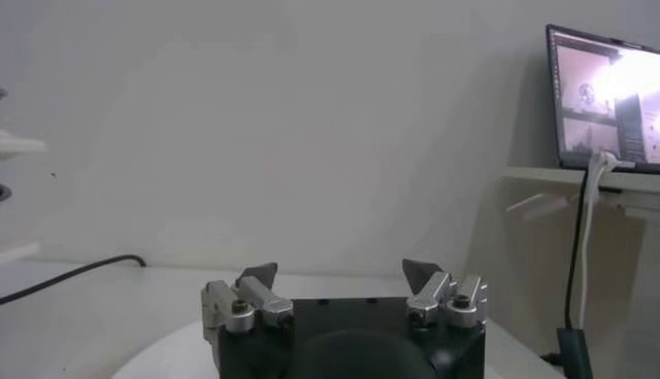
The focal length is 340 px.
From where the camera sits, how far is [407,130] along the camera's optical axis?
609mm

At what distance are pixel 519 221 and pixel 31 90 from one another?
2.814ft

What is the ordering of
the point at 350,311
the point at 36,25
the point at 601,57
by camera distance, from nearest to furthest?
1. the point at 350,311
2. the point at 36,25
3. the point at 601,57

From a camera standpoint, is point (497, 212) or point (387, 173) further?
point (497, 212)

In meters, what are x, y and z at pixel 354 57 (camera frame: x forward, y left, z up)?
(0.566, -0.037, 0.231)

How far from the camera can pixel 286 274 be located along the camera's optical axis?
1.899ft

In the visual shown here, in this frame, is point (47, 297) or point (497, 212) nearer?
point (47, 297)

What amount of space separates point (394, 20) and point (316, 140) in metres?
0.244

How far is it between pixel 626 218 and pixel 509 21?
422 millimetres

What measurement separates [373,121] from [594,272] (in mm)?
547

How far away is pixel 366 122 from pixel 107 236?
1.489 feet

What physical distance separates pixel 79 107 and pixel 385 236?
52.5 centimetres

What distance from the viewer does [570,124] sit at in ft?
1.895

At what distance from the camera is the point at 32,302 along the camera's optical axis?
0.383m

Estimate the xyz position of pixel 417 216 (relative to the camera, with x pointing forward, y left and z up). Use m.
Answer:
(0.636, -0.159, -0.040)

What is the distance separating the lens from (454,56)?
23.97 inches

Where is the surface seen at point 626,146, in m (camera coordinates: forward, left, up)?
(0.593, -0.519, 0.086)

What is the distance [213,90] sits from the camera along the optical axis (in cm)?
52.3

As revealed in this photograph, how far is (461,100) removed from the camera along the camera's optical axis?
62.5 cm

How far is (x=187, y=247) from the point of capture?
0.549 m

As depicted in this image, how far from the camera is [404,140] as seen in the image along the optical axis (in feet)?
2.001

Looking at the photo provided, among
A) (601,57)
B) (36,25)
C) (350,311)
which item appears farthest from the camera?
(601,57)

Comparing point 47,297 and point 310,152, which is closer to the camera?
point 47,297
